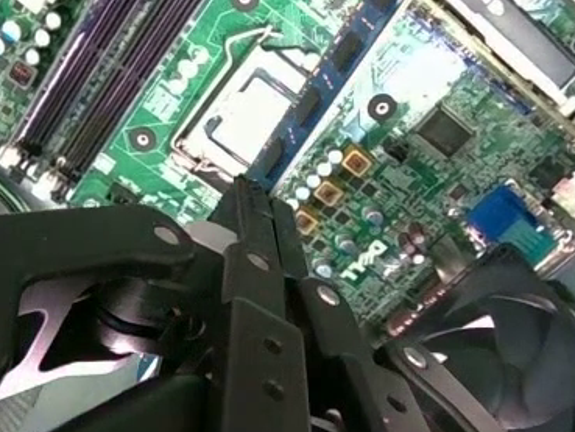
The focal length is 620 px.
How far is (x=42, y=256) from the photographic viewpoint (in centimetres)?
8.8

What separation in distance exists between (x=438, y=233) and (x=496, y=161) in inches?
1.63

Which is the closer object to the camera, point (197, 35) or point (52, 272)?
point (52, 272)

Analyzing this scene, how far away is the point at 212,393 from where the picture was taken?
8.0 cm

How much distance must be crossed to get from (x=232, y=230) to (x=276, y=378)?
0.186ft

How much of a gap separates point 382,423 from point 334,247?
0.221 metres

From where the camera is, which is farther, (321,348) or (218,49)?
(218,49)

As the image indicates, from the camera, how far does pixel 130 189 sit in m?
0.286

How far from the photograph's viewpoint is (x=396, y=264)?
314mm

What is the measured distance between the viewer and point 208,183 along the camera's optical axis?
284 millimetres

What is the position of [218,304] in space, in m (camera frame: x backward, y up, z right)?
(-0.102, -0.015, -0.011)

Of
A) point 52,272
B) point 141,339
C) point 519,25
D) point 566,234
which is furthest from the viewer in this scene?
point 566,234

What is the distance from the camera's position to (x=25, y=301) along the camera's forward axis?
3.27 inches

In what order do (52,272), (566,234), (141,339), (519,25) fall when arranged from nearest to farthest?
1. (52,272)
2. (141,339)
3. (519,25)
4. (566,234)

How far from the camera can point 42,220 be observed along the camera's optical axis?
0.096m

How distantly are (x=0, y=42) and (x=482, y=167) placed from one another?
21.6cm

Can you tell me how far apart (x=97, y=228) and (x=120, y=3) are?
0.171 metres

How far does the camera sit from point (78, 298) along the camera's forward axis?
104 mm

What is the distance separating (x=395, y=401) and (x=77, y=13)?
0.216m

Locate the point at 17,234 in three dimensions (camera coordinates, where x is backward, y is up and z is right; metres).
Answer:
(-0.089, -0.003, -0.041)

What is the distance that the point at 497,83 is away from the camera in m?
0.278

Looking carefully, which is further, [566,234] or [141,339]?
[566,234]

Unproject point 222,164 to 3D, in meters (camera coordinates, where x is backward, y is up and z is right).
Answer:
(-0.279, 0.023, -0.030)
